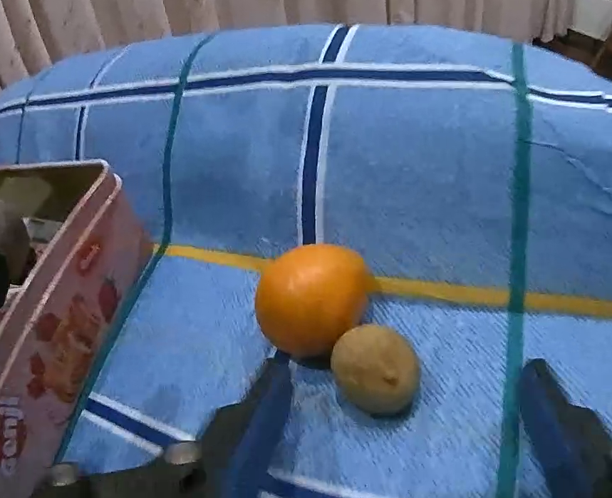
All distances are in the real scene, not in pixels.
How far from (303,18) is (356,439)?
1.176 metres

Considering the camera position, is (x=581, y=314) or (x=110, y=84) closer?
(x=581, y=314)

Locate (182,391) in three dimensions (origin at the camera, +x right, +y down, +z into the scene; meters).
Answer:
(-0.046, 0.049, 0.146)

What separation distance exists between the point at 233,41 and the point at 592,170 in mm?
172

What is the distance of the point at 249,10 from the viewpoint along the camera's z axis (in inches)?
39.11

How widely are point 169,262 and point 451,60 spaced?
146mm

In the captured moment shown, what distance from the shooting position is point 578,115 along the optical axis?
0.401ft

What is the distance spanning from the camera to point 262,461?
0.093 m

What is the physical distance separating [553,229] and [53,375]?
0.187 metres

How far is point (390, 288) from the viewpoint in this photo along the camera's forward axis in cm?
15.4

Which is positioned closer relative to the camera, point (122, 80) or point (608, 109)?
point (608, 109)

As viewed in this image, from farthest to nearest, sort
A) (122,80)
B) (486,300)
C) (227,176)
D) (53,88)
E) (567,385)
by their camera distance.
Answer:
(53,88), (122,80), (227,176), (486,300), (567,385)

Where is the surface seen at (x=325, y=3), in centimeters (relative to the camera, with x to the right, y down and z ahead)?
(2.3, -68.1, 109.0)

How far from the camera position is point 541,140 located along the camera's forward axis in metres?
0.126

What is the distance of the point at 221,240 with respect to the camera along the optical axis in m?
0.189

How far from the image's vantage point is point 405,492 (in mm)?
109

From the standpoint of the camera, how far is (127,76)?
220 mm

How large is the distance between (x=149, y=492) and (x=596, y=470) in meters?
0.083

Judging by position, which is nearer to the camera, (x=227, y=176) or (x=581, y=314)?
(x=581, y=314)

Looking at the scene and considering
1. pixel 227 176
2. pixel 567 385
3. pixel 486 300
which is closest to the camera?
pixel 567 385

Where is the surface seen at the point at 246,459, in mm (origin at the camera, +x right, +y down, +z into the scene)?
(-14, 43, 83)

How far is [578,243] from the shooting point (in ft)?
0.409

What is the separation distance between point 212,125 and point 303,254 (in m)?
0.086
